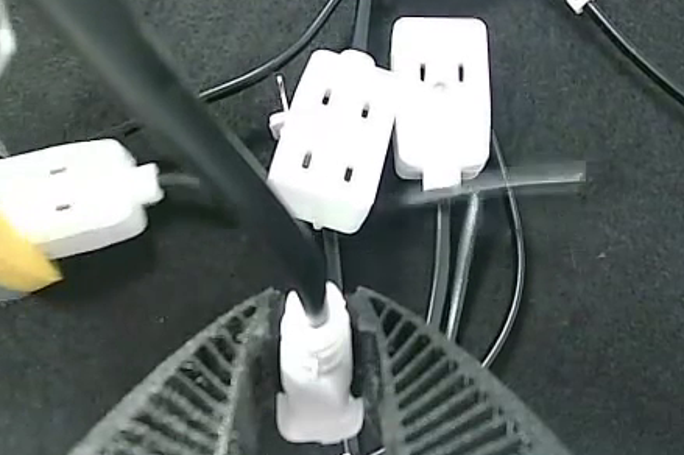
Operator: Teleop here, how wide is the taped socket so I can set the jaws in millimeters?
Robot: approximately 28 mm
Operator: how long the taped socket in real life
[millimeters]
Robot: approximately 54 mm
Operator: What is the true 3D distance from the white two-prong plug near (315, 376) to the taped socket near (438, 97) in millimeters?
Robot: approximately 116 mm
